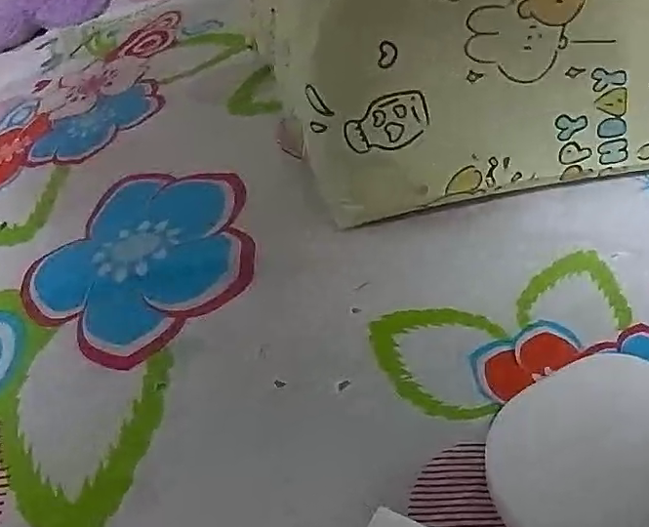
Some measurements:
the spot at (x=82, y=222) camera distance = 22.5 cm
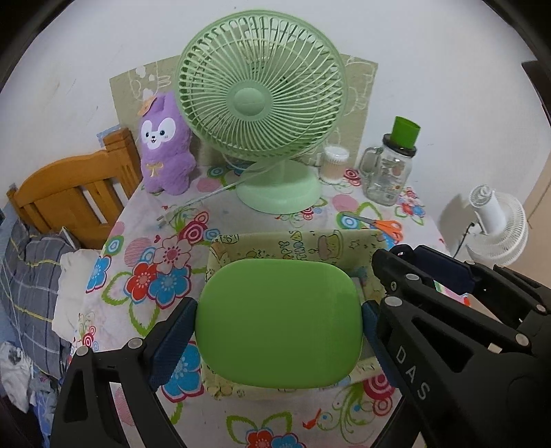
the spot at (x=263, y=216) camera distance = 38.1 cm
